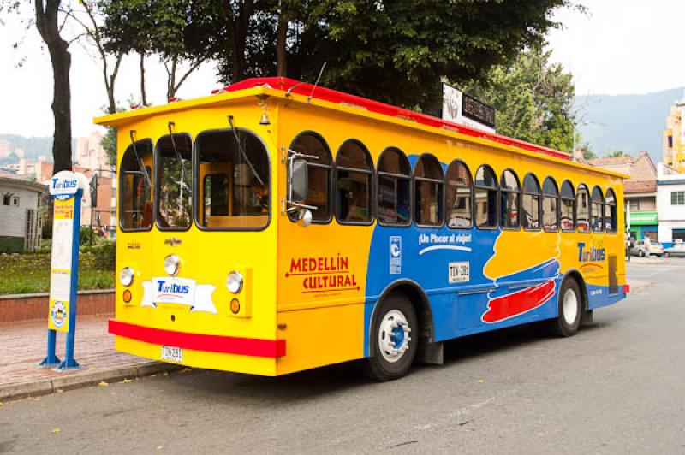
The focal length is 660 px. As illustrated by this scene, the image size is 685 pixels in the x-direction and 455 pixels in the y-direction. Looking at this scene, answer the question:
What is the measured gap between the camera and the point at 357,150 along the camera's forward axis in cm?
714

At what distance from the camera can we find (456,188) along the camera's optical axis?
8.69m

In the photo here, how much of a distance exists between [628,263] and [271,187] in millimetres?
38415

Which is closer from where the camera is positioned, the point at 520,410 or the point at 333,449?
the point at 333,449

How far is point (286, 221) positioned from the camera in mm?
6230

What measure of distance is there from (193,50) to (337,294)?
12761 mm

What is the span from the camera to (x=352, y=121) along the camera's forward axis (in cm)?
707

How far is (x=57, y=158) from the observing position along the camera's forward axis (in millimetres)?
18188

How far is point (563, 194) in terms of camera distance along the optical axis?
11.3 m

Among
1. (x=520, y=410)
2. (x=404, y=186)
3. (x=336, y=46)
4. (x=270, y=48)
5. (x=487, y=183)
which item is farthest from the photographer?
(x=270, y=48)

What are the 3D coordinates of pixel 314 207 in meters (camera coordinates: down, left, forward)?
(-0.20, 0.27, 6.44)

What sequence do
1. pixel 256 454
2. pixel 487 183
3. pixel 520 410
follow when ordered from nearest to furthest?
pixel 256 454
pixel 520 410
pixel 487 183

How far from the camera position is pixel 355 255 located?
23.0ft

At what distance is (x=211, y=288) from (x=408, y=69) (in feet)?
28.9

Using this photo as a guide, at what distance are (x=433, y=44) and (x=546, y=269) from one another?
559cm

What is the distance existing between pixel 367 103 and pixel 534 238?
4.31m

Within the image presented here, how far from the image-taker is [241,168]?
6.43 metres

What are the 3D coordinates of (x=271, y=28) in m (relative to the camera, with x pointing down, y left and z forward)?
(-5.29, 1.90, 17.58)

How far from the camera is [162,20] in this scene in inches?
539

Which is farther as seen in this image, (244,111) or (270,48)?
(270,48)

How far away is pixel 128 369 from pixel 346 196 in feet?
10.9

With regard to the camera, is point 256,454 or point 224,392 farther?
point 224,392

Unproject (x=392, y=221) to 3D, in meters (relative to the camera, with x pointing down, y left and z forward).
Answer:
(-0.06, -0.57, 7.57)
